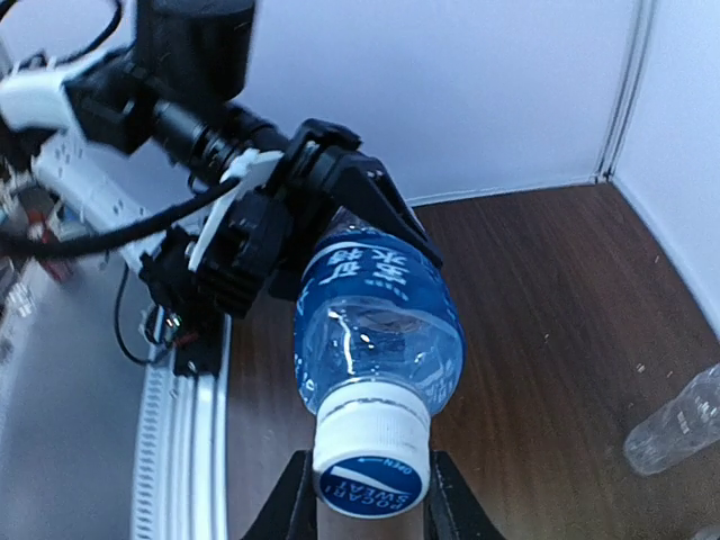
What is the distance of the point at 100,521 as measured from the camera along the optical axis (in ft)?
1.055

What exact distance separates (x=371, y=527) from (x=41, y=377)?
0.571 m

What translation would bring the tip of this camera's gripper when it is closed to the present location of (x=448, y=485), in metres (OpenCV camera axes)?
(0.016, -0.008, -0.020)

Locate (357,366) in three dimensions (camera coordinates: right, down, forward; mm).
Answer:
(-2, 29, 108)

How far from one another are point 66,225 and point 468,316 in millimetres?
867

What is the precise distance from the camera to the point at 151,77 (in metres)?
0.192

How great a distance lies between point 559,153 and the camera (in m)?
0.638

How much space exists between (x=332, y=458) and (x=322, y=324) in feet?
0.171

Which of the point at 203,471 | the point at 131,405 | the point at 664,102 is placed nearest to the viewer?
the point at 203,471

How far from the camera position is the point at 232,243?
0.439 ft

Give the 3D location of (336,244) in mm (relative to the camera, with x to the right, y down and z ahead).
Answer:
(-12, -9, 153)

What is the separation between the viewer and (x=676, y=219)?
49.5cm

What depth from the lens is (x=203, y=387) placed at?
445 mm

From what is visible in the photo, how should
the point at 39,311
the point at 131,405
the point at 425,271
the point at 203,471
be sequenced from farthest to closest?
the point at 39,311 > the point at 131,405 > the point at 203,471 > the point at 425,271

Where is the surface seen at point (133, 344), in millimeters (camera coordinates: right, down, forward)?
(-349, 116, 494)

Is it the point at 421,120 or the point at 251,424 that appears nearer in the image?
the point at 251,424

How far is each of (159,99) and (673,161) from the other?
70.7 centimetres

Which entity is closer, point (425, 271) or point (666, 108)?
point (425, 271)

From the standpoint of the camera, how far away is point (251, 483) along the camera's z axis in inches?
14.39

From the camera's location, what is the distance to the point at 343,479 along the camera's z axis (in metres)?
0.076

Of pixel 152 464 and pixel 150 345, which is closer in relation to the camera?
pixel 152 464

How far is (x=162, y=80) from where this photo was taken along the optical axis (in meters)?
0.189

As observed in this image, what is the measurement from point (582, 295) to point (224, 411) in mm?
502

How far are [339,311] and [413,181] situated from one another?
55.4 centimetres

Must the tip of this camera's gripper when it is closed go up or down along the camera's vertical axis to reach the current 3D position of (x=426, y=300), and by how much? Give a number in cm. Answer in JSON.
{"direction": "up", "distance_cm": 4.3}

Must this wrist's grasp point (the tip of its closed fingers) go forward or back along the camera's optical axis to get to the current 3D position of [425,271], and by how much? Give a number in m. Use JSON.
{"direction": "forward", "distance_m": 0.054}

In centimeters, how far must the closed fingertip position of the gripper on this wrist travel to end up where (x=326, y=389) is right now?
2.8
